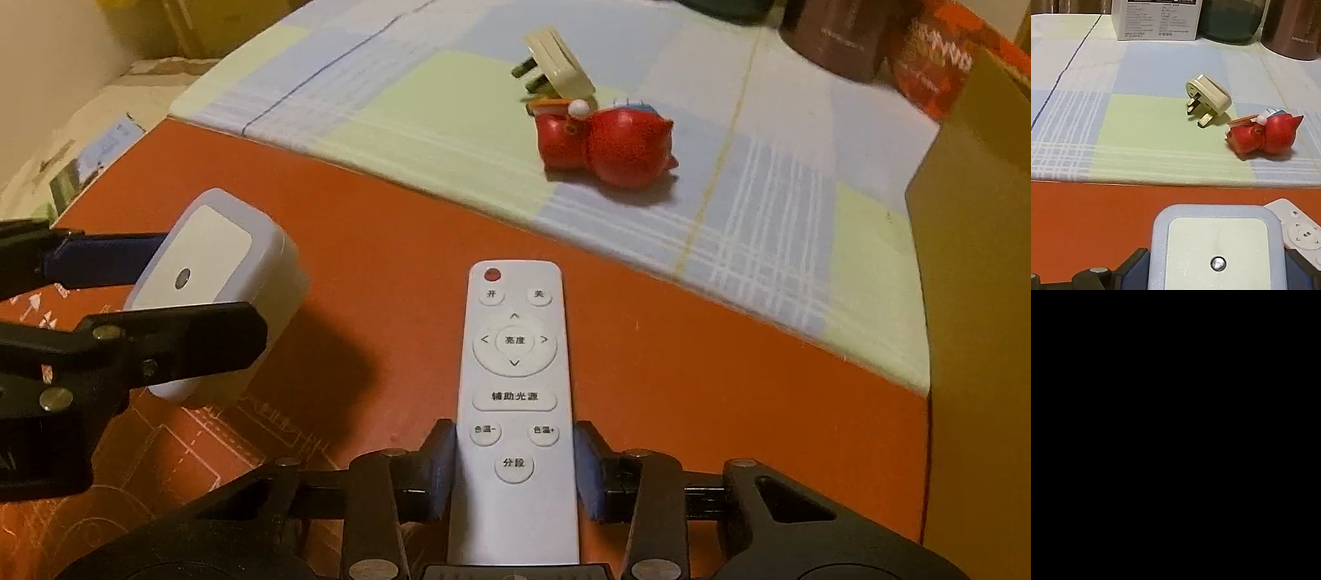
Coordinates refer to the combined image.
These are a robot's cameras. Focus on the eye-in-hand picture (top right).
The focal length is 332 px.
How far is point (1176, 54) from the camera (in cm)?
47.3
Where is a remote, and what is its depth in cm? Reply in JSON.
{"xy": [1309, 237], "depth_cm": 24.3}
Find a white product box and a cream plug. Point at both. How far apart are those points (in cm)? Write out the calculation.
White product box: pixel (1161, 4), depth ≈ 45.9 cm
Cream plug: pixel (1208, 100), depth ≈ 33.2 cm
Offset across the image ≈ 20.3 cm
Depth offset = 45.9 − 33.2 = 12.7 cm
Straight-line distance = √(offset across the image² + depth offset²) = √(20.3² + 12.7²) = 23.9 cm
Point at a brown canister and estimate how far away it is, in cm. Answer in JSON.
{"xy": [1305, 11], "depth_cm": 49.9}
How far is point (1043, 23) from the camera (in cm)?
48.9
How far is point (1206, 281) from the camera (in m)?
0.138
